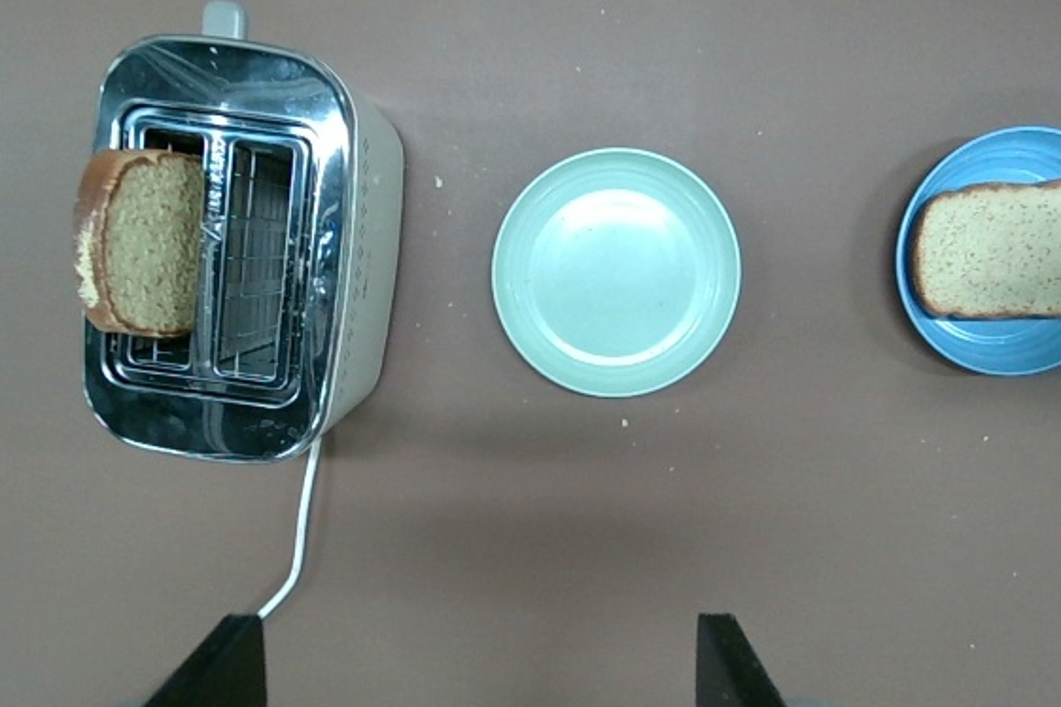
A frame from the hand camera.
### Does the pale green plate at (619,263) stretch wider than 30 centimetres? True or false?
false

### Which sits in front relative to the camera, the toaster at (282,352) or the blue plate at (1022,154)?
the toaster

